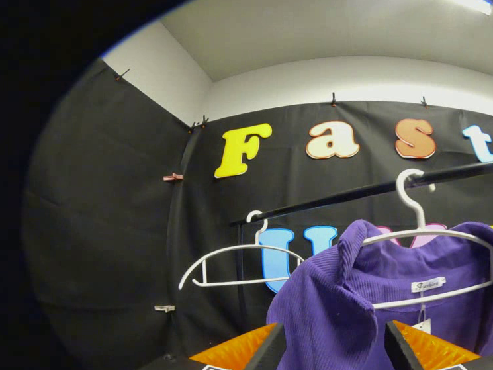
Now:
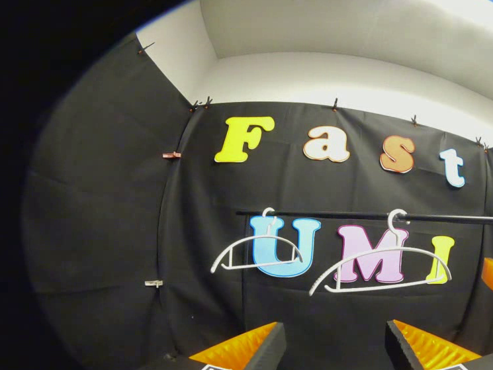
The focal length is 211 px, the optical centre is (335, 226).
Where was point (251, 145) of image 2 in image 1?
[250, 155]
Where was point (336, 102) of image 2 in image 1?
[334, 96]
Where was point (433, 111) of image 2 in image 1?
[444, 96]
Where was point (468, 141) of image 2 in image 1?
[489, 117]
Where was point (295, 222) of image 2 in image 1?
[307, 232]
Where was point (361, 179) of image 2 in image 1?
[378, 171]
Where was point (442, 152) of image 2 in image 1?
[464, 130]
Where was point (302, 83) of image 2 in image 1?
[300, 90]
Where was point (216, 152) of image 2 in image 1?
[215, 168]
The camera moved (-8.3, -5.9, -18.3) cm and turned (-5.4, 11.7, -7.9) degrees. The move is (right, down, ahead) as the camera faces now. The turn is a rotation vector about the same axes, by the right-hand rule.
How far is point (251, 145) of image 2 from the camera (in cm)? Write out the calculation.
Same point in image 1: (250, 155)
Lens distortion: too large to triangulate
Estimated depth ~ 93.8 cm
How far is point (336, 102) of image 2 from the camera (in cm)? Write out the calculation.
Same point in image 1: (334, 96)
Lens distortion: too large to triangulate
Estimated depth ~ 104.1 cm
